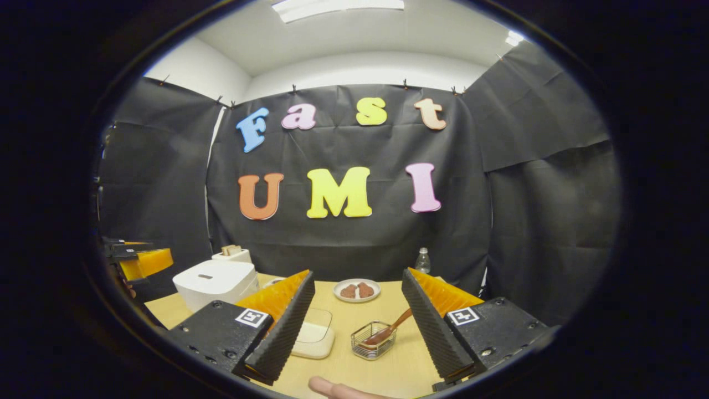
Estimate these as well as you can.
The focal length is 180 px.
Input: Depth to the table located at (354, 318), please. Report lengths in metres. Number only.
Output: 0.486
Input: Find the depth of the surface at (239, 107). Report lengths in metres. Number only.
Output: 1.009
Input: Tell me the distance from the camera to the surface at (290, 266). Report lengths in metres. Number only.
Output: 0.917
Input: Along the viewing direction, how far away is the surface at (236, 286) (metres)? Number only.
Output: 0.384
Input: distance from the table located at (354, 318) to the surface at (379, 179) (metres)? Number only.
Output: 0.784
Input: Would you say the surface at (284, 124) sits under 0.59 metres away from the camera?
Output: No.
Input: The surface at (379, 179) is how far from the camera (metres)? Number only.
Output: 0.982
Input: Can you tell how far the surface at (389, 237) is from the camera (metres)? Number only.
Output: 0.935
